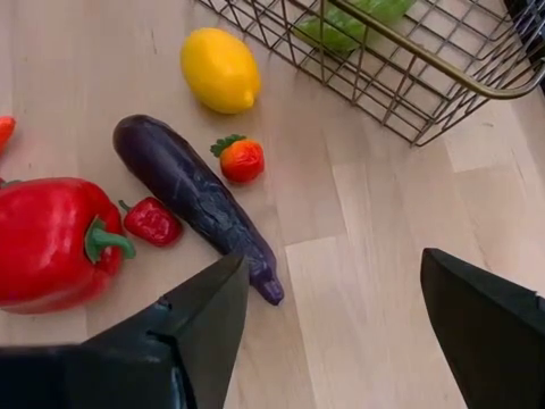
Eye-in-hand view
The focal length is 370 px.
Input: Suppose someone rolled the yellow lemon directly at the red bell pepper seen at [33, 241]. Would it head toward the right or left of the photo?
Output: Left.
Input: Once the picture is given a quarter turn to the left, is the small red chili seen at [151, 222] positioned higher or lower than the red bell pepper seen at [33, 241]?
Output: Higher.
Input: In the camera's view, which direction should the gripper travel to get farther from the small strawberry seen at [239, 159], left or right?
Output: Right.
Input: In pixel coordinates with the origin at the top-left and y increasing downward, which has the larger y value: the purple eggplant or the yellow lemon?
Output: The purple eggplant.
Input: For the small red chili seen at [151, 222] to be deleted by the crop, which half of the frame should be trimmed off, left or right?
Output: Left.
